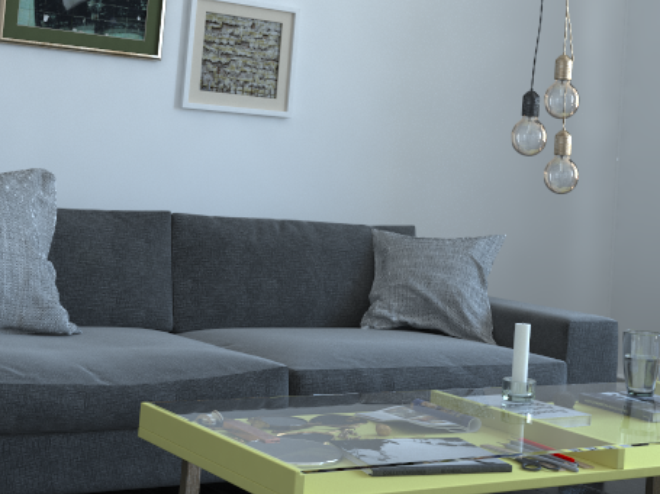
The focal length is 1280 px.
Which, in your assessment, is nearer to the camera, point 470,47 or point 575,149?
point 470,47

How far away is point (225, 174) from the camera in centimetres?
456

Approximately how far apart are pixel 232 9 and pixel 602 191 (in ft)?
6.33

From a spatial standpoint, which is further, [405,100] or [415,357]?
[405,100]

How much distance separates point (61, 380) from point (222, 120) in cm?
163

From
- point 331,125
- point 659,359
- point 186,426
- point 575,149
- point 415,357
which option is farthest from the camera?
point 575,149

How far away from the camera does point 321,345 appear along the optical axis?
12.0ft

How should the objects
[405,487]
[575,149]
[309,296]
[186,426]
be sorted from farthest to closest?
1. [575,149]
2. [309,296]
3. [186,426]
4. [405,487]

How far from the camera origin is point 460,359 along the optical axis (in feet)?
12.2

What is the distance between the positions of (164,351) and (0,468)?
0.52m

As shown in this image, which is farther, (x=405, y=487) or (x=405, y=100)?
(x=405, y=100)

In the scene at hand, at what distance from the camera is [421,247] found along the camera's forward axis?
4.32 metres

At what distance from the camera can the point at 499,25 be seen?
5145 millimetres

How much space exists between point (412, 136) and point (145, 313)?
1461 mm

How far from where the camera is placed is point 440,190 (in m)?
5.05

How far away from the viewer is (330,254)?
4.33m

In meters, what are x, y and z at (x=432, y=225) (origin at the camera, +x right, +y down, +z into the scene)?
(0.41, -0.09, 5.05)

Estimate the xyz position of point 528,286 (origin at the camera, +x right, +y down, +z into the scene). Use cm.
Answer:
(83, 16, 533)

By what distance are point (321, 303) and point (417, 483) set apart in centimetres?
207

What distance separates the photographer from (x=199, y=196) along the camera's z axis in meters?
4.52

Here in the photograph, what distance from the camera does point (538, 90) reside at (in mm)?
5280

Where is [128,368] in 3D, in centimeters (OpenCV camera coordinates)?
(-49, 29, 325)

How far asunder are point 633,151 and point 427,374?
7.38 feet
